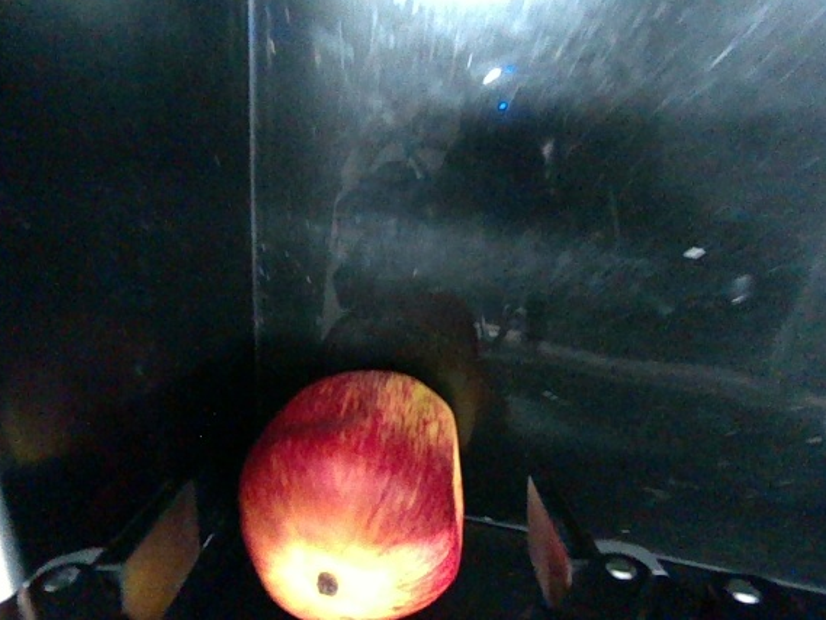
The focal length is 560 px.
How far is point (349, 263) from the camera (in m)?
0.184
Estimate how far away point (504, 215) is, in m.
0.168
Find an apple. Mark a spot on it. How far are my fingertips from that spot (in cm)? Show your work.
Where the fingertips would meet: pixel (365, 490), depth ≈ 16.4 cm
Apple: pixel (352, 495), depth ≈ 14.9 cm
Ahead = object depth − fingertip depth = 14.9 − 16.4 = -1.5 cm
Right of the fingertips ≈ -0.3 cm
Down from the fingertips ≈ -0.4 cm
Straight-line distance = √(ahead² + right² + down²) = √((-1.5)² + (-0.3)² + (-0.4)²) = 1.6 cm
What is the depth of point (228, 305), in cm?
17.9
